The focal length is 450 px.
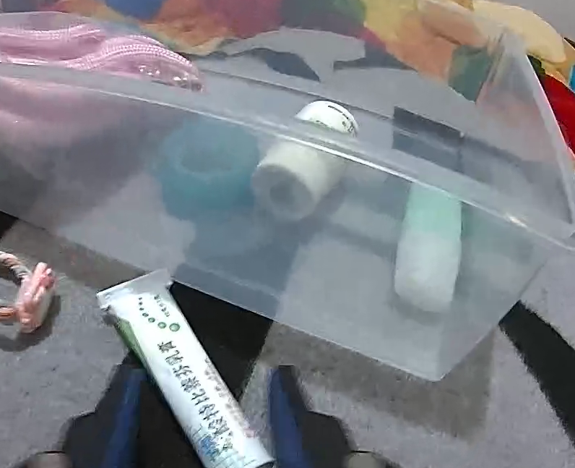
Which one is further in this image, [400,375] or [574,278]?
[574,278]

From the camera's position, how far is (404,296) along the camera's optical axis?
0.367 ft

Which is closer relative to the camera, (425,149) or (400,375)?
(400,375)

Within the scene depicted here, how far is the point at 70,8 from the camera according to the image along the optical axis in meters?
0.23

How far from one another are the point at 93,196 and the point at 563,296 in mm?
187

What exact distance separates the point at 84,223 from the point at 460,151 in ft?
0.62

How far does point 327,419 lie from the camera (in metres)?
0.09

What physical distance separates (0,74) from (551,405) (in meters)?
0.20

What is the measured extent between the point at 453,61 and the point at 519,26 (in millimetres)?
588

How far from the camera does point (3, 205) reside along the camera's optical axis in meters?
0.15

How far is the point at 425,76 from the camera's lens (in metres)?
0.22

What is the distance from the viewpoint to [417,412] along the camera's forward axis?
0.12 metres

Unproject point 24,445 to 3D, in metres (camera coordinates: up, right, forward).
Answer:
(-0.059, -0.071, 0.098)

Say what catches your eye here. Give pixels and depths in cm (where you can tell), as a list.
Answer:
- clear plastic bin [528, 225]
- white bottle [304, 163]: 9.4 cm
- mint tube [427, 254]: 10.0 cm
- white toothpaste tube [188, 377]: 11.2 cm
- teal tape roll [206, 167]: 10.4 cm

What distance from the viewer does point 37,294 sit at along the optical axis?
4.78 inches

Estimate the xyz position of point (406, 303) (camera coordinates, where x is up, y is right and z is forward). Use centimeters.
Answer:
(-1.7, 3.2, 11.3)

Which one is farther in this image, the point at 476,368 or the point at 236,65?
the point at 236,65

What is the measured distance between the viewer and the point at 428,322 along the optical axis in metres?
0.12
